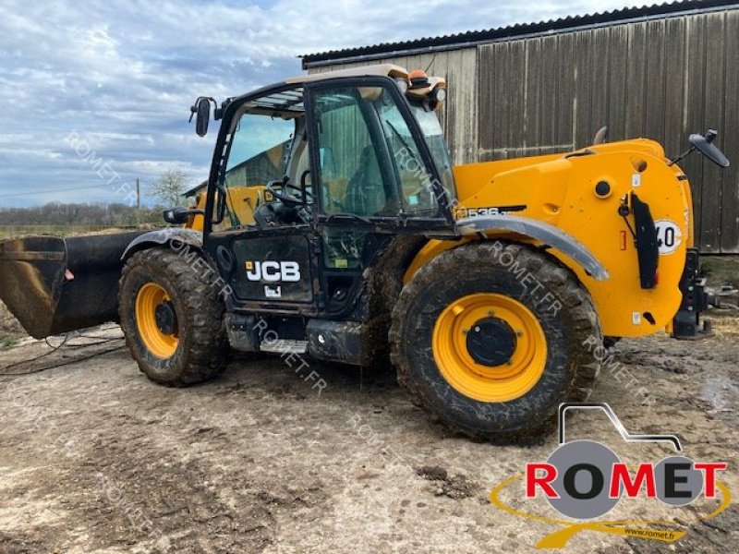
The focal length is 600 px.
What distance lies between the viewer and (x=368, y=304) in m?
4.21

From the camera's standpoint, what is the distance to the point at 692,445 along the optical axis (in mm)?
3623

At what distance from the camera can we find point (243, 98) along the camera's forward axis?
477cm

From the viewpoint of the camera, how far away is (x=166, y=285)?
5.11 meters

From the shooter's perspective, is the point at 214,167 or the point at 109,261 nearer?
the point at 214,167

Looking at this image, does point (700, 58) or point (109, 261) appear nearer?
point (109, 261)

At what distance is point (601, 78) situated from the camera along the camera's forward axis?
34.4ft

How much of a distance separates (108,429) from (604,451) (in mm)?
3320

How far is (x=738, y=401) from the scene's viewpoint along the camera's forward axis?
4402 mm

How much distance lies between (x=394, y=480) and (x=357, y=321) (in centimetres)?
127

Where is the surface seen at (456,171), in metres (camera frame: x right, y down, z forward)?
(0.73, -0.88, 5.05)

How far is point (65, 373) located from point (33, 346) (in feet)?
5.43

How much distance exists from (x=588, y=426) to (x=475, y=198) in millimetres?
1688

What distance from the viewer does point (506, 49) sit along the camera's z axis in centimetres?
1112

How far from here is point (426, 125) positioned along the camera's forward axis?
174 inches

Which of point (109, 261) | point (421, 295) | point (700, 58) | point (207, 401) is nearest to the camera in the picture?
point (421, 295)

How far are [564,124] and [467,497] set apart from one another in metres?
9.16

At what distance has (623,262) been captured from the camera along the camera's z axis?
370 centimetres

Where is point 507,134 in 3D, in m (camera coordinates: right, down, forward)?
(2.59, -2.67, 11.32)

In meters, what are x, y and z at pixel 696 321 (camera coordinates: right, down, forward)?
(2.09, 0.29, 3.87)

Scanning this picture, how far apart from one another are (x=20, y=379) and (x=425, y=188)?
4363mm

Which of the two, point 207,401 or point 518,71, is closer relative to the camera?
point 207,401

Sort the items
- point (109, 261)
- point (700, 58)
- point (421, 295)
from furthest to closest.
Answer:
point (700, 58) > point (109, 261) > point (421, 295)
